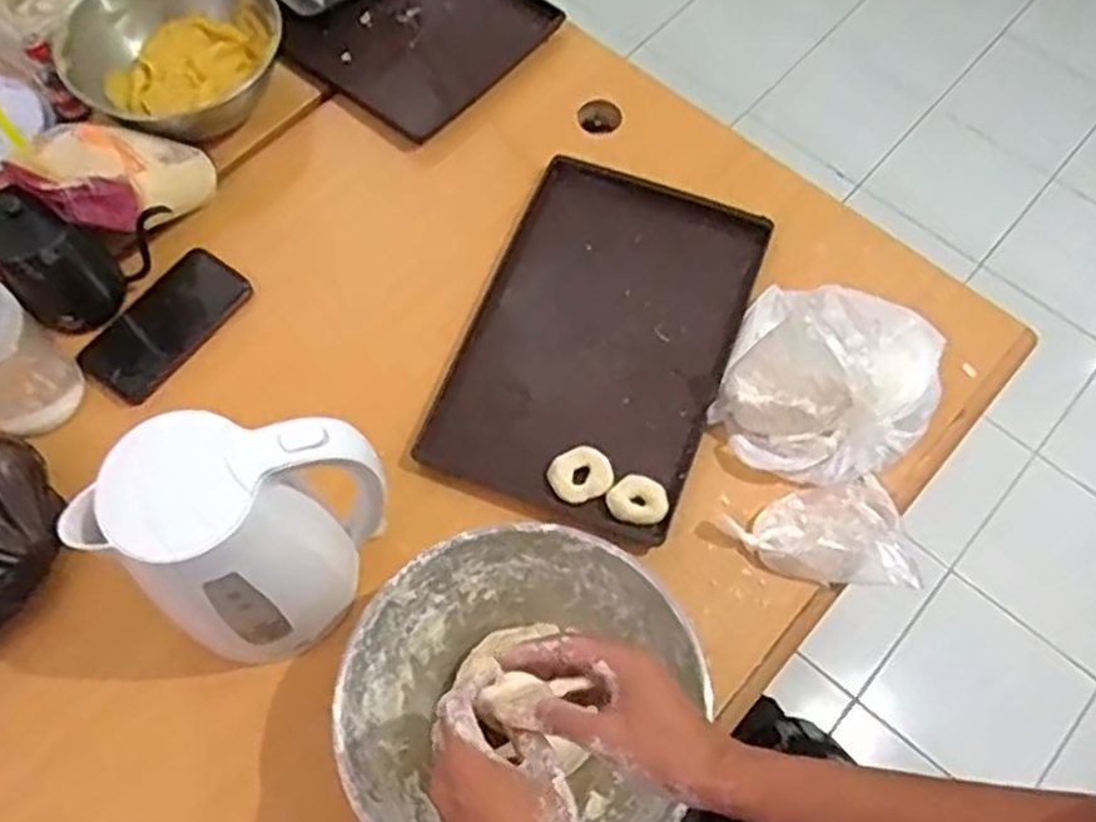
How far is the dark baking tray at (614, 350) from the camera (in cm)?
84.0
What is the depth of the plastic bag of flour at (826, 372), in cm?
77.5
